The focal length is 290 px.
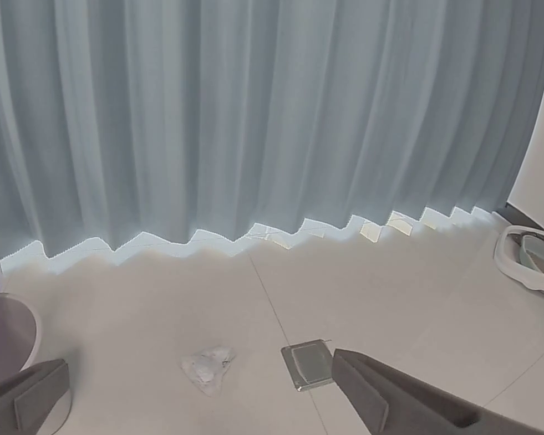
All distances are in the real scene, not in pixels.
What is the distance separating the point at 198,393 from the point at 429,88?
99.9cm

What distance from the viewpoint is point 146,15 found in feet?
1.755

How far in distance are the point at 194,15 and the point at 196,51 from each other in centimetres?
8.7

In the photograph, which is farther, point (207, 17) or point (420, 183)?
point (420, 183)

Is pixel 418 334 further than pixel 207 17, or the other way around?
pixel 418 334

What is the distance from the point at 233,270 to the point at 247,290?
8.5cm

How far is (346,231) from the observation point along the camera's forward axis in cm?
108.8

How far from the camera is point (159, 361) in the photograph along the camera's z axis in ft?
1.804

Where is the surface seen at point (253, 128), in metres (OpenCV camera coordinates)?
(-0.045, -0.238, 0.754)

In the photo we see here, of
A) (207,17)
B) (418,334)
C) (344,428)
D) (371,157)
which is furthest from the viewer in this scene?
(371,157)

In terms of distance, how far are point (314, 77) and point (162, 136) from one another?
1.413 feet

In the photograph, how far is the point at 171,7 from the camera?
1.693ft

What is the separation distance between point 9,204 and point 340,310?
0.997 meters

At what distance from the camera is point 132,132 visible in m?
0.685

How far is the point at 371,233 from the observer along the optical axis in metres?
1.099

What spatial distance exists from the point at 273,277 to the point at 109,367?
49.8 centimetres

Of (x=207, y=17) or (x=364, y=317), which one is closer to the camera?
(x=207, y=17)

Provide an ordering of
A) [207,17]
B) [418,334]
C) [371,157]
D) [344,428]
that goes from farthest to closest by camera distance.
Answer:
[371,157]
[418,334]
[207,17]
[344,428]

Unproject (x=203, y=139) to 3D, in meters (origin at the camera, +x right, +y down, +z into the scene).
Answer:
(-0.177, -0.209, 0.734)

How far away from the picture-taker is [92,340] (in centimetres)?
54.8

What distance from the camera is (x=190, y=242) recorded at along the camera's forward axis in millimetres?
911

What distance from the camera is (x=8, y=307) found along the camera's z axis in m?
0.356

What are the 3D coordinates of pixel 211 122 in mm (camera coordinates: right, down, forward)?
(-151, -249, 720)
